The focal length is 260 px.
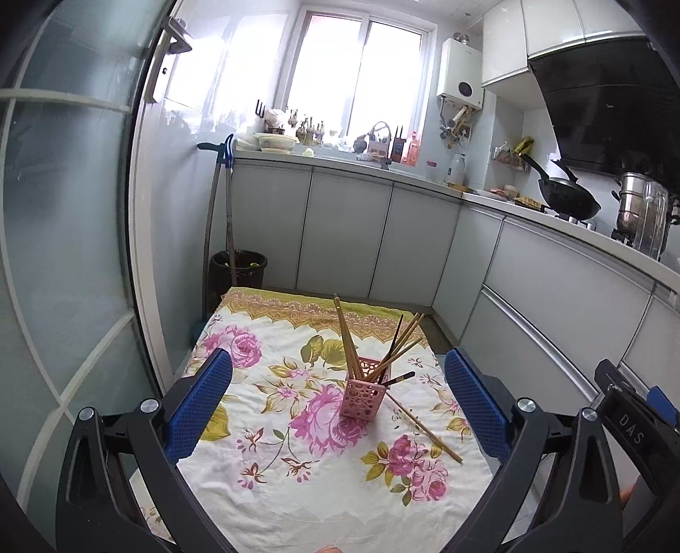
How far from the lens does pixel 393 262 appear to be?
54.72 inches

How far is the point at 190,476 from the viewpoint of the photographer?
25.2 centimetres

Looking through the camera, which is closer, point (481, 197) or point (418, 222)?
point (481, 197)

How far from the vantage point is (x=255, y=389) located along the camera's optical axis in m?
0.463

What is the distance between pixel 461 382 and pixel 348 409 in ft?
1.315

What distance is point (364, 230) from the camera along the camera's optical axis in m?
1.309

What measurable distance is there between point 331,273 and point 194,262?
71.0 cm

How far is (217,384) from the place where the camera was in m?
0.092

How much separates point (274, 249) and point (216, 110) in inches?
29.43

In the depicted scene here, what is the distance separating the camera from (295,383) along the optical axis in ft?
1.663

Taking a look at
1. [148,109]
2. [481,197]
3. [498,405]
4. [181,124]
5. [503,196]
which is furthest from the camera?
[503,196]

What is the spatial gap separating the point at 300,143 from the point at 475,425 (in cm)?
185.7

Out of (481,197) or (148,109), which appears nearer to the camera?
(148,109)

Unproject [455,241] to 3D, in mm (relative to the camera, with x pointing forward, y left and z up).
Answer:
(1326, -631, 198)

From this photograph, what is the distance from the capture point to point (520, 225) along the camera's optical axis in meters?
0.824

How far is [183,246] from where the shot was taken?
31.37 inches

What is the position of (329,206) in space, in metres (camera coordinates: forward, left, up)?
(1.250, 0.054, 0.347)

